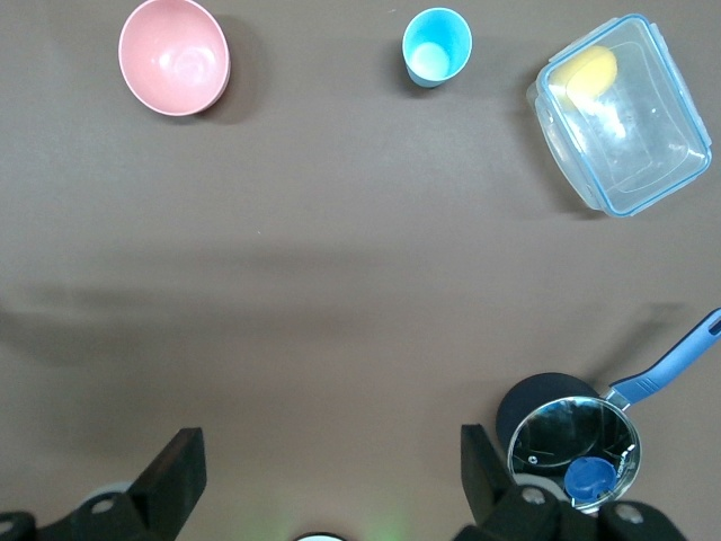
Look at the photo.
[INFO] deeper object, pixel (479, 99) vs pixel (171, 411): pixel (171, 411)
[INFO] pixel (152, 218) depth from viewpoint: 61.2 cm
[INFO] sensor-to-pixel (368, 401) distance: 65.0 cm
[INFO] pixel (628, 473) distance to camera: 56.9 cm
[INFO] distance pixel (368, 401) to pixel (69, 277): 47.6 cm
